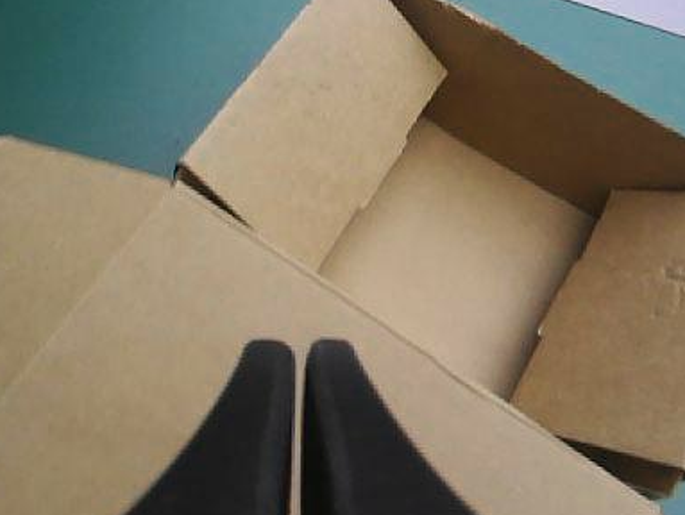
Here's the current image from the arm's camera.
**Question:** What's the range from the camera to the spot at pixel (662, 347)? In cm, please.
**Answer:** 48.2 centimetres.

**Question:** What depth would a depth sensor at the camera report for the spot at pixel (453, 152)? In cm, please.
**Answer:** 60.4 centimetres.

**Question:** What's the range from the camera to the spot at pixel (601, 81)? In cm, please.
**Answer:** 65.8 centimetres.

**Question:** Find the depth of the spot at pixel (371, 478). In cm, please.
**Answer:** 8.7 centimetres.

**Question:** From where this photo was taken, how far away is the spot at pixel (118, 135)? In cm, please.
**Answer:** 55.4 centimetres.

